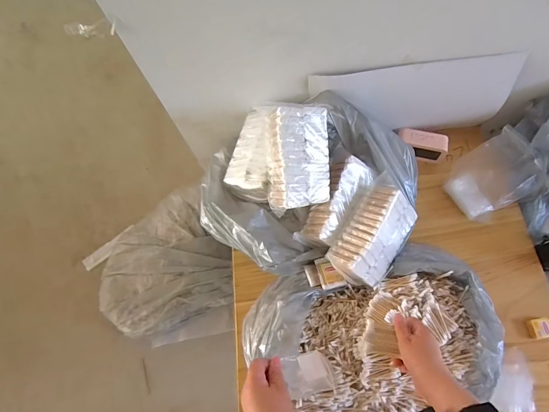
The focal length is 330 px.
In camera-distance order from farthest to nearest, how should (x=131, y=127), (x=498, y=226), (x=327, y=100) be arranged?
(x=131, y=127)
(x=498, y=226)
(x=327, y=100)

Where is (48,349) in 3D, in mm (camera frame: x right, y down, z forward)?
(-826, 529, 1319)

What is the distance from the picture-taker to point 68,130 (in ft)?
5.514

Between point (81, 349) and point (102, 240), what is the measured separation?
420 mm

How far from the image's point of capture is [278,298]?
719 millimetres

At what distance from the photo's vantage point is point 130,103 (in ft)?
5.855

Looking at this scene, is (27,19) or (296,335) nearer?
(296,335)

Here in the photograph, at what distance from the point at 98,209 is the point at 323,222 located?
1.185m

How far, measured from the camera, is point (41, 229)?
1.529 metres

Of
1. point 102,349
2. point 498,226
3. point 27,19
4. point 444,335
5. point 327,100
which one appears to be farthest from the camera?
point 27,19

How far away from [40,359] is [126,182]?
0.747 m

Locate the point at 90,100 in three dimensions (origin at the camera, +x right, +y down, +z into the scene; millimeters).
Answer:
(-906, -527, 1758)

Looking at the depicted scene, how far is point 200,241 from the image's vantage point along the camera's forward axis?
1.281m

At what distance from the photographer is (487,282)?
808mm

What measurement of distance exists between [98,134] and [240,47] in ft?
3.965

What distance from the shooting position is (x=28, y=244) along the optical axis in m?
1.511

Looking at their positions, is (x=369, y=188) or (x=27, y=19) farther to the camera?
(x=27, y=19)

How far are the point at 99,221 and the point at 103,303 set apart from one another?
395 millimetres

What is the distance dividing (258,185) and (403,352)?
42.4 cm

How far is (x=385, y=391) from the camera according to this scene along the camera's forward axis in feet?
2.075

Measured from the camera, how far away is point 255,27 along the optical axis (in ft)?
2.412

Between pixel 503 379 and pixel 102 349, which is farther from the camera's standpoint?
pixel 102 349

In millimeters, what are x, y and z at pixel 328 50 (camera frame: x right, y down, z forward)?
(127, -362, 763)
